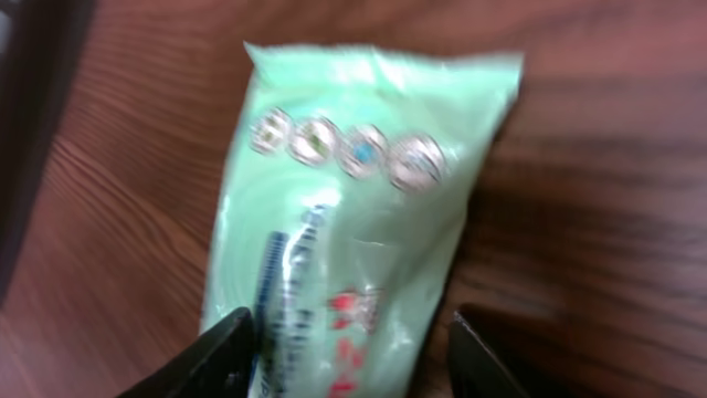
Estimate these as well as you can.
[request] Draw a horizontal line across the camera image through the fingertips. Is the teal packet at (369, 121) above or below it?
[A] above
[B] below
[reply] A
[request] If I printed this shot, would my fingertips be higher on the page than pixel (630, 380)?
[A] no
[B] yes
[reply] B
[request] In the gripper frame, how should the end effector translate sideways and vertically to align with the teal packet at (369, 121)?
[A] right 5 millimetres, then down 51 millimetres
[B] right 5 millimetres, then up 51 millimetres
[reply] B
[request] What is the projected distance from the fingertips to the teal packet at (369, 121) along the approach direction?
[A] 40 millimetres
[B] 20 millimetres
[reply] B
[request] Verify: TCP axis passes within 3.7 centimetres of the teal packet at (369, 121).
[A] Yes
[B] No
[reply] B
